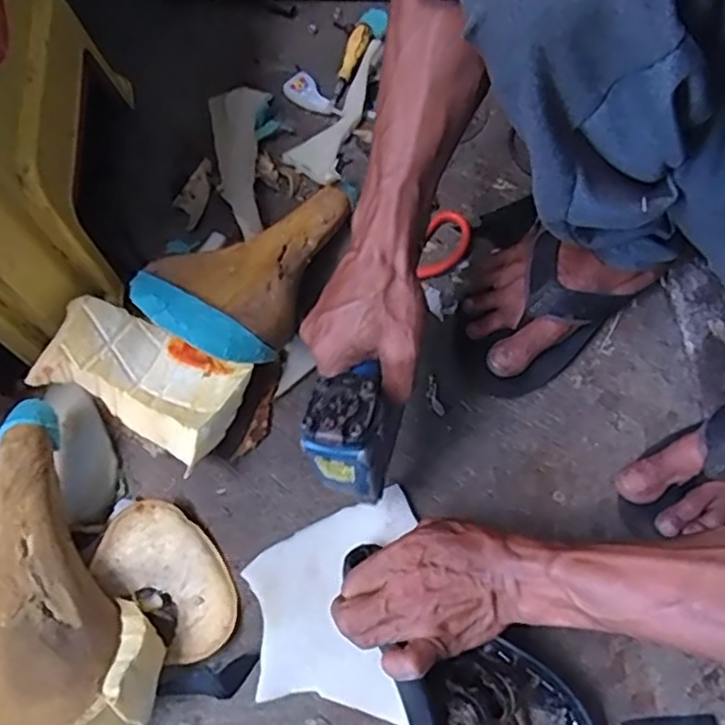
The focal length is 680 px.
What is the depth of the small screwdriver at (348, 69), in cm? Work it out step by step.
Edges: (369, 27), (332, 100)
Actual size parallel to the image plane ≈ 9.3 cm
Apparent size = √((369 - 332)² + (100 - 27)²) = 82 px
Depth = focal length × actual size / apparent size = 680 × 9.3 / 82 = 77.1 cm
